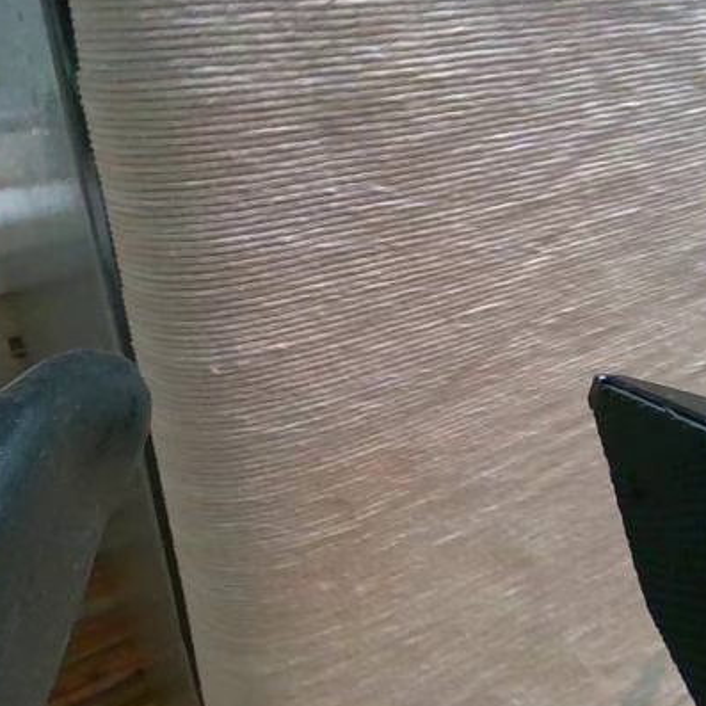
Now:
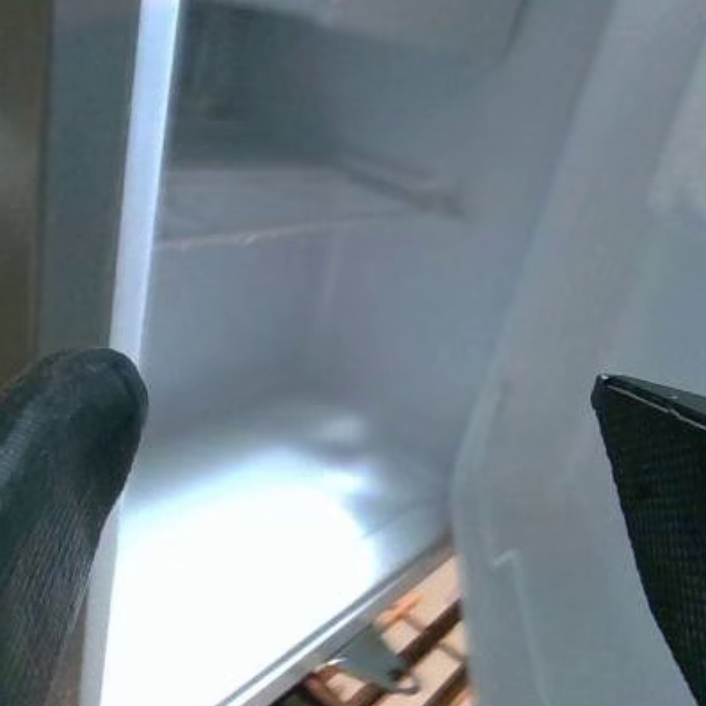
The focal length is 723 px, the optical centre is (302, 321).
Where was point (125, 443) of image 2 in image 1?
on the gripper
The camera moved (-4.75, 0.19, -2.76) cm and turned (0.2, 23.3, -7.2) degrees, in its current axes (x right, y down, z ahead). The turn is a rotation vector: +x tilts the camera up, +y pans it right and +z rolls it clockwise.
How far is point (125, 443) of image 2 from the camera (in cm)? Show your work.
In image 1: it moves with the camera, so can't triangulate
Estimated depth ~ 9.7 cm
